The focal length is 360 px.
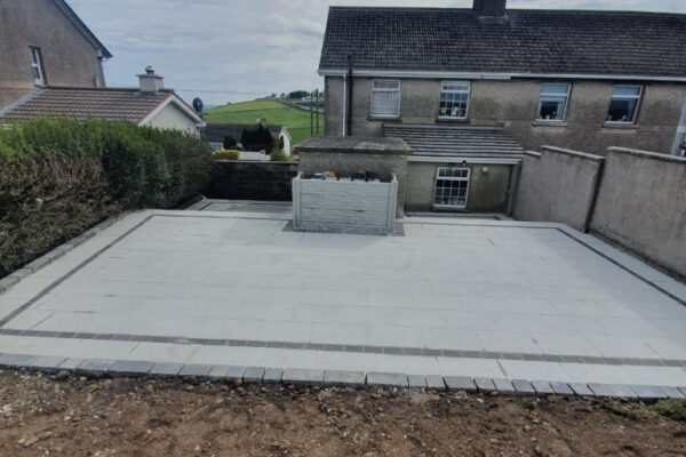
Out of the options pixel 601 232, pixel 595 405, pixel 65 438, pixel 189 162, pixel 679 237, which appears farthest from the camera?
pixel 189 162

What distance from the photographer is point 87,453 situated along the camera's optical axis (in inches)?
113

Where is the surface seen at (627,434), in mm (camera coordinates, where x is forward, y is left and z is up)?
(3188, -2528, -1836)

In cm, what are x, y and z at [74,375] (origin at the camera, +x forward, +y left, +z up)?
(375, 280, -154)

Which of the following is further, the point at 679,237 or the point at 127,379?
the point at 679,237

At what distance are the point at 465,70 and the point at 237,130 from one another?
100 feet

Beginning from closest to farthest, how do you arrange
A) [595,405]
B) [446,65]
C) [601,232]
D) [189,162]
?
[595,405] → [601,232] → [189,162] → [446,65]

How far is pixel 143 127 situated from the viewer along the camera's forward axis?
10016 mm

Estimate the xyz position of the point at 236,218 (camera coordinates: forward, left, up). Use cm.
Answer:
(919, 274, 25)

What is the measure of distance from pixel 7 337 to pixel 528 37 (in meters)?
18.3

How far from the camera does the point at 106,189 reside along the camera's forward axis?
832 centimetres

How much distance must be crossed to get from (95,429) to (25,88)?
18.2m

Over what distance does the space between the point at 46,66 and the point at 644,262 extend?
2316 centimetres

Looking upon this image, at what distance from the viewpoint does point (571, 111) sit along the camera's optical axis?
46.1 ft

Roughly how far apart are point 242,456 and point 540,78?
15539 mm

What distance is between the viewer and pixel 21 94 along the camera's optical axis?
49.2 ft

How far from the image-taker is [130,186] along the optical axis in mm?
8805

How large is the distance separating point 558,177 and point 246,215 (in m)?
8.56

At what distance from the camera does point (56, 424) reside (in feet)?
10.3

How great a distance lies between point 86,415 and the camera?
3246 millimetres

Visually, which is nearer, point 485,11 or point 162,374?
point 162,374

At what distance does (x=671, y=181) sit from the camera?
654cm

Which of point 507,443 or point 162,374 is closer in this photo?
point 507,443
